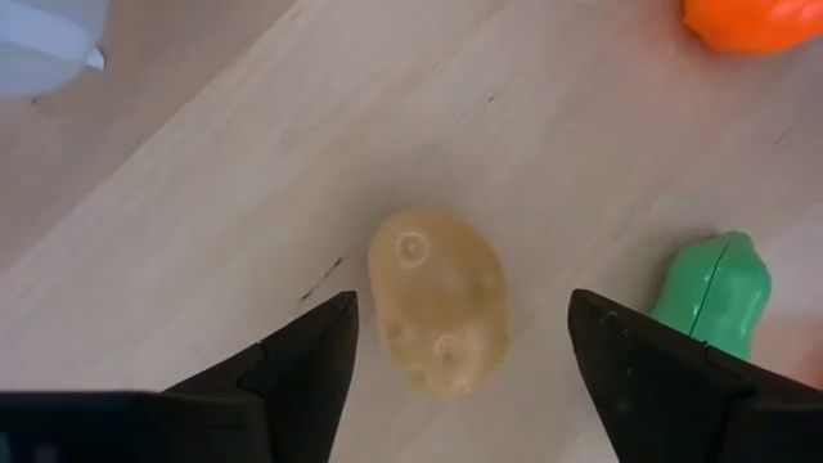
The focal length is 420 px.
Robot, how far forward along the gripper's pointing direction is the tan toy potato from your fingertips, in meters?

0.011

How far must the end effector travel sideways and vertically to aim directly at the tan toy potato, in meters? Positive means right and up.

[-0.005, +0.006]

